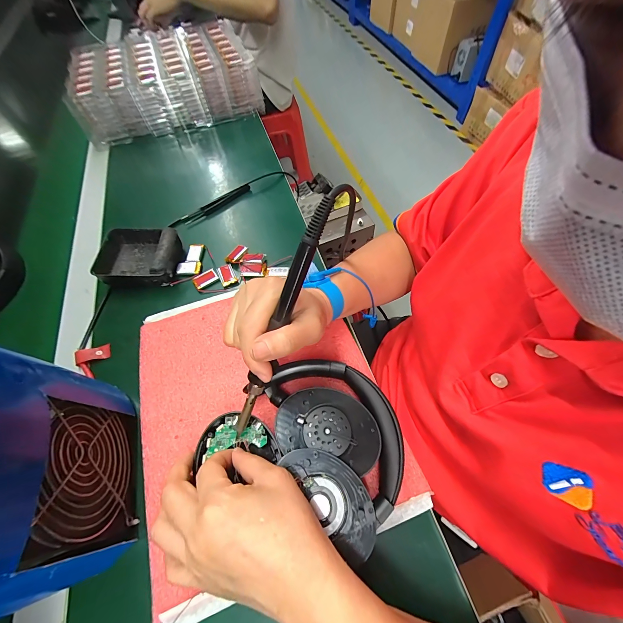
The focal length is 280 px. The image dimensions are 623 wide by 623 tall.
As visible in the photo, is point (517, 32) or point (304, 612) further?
point (517, 32)

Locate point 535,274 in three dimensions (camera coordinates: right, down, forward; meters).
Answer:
(0.136, -0.022, 0.173)

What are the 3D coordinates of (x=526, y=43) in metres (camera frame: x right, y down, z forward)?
(0.980, -1.224, 1.298)

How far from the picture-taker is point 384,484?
228 millimetres

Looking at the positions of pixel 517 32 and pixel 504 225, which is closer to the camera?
pixel 504 225

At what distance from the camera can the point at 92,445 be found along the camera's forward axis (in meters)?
0.23

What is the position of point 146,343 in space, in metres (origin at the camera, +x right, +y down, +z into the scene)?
(-0.189, 0.037, 0.325)

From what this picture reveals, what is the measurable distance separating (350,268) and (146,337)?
247mm

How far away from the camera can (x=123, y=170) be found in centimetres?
58.8

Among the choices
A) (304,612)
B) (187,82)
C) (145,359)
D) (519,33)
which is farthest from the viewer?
(519,33)

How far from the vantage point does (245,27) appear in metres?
0.97

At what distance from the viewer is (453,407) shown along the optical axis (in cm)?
26.7

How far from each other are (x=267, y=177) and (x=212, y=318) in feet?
0.89

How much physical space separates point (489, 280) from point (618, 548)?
0.581 feet

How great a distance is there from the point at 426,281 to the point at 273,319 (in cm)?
19.3

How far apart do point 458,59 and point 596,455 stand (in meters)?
2.47

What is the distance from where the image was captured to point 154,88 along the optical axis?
0.48m

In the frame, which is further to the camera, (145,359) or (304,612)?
(145,359)

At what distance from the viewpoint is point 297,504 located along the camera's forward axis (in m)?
0.19

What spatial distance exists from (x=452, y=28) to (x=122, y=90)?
2224 mm

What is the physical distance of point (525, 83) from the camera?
1340 mm

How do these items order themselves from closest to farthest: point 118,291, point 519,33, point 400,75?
point 118,291 < point 519,33 < point 400,75

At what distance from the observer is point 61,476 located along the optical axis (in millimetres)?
197
